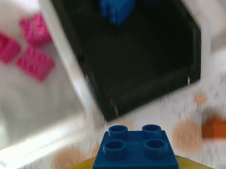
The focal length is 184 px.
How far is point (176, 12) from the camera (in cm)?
18.6
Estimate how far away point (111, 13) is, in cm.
23.7
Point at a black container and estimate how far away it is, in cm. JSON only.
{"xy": [136, 75], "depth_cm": 24.0}
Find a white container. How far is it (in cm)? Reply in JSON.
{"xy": [32, 99], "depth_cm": 22.6}
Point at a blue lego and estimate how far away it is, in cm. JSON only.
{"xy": [135, 167], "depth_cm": 6.7}
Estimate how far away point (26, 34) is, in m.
0.22
